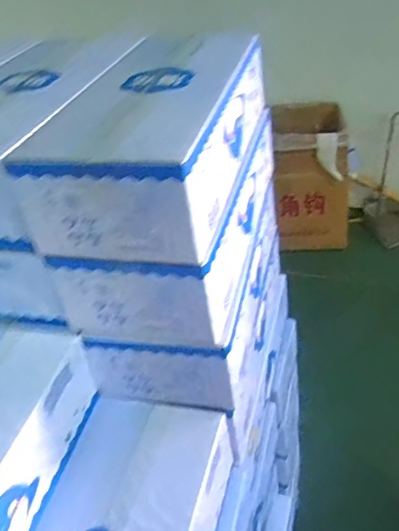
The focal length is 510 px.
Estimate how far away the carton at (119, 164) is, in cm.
64.2
